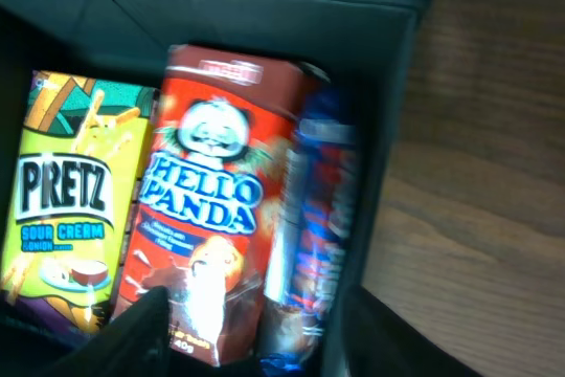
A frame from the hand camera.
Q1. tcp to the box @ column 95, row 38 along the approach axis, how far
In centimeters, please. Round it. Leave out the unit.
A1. 13

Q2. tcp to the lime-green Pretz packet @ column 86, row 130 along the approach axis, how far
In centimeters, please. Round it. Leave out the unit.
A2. 11

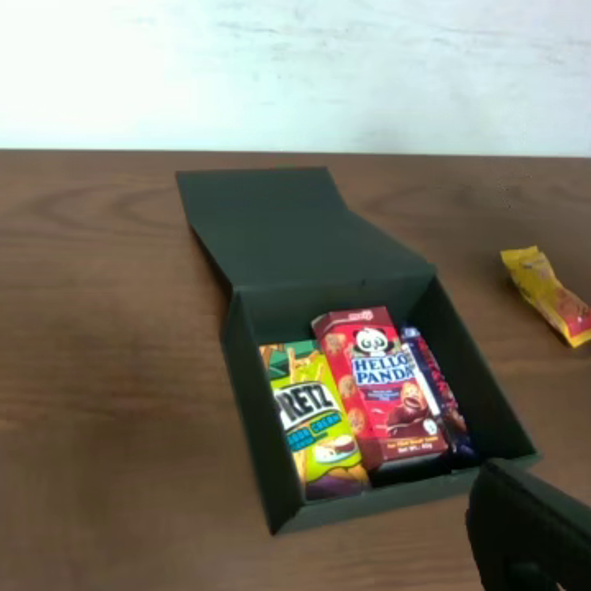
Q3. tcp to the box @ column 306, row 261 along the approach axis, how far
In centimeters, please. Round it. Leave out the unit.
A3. 39

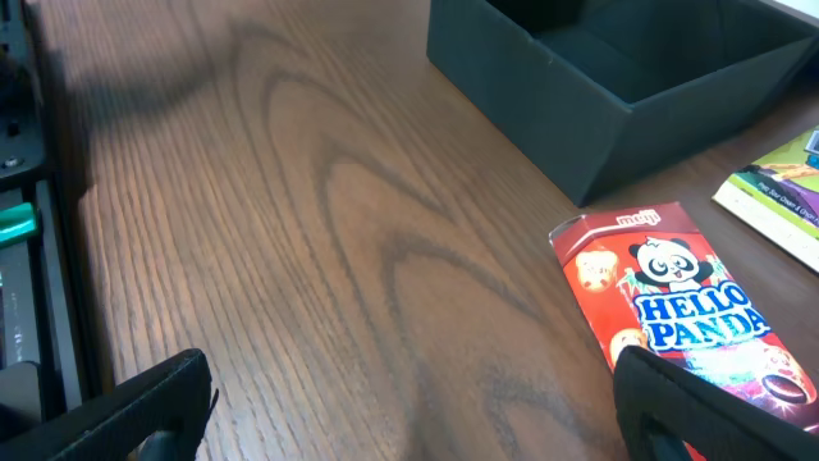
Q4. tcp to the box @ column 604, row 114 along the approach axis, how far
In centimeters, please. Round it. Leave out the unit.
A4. 16

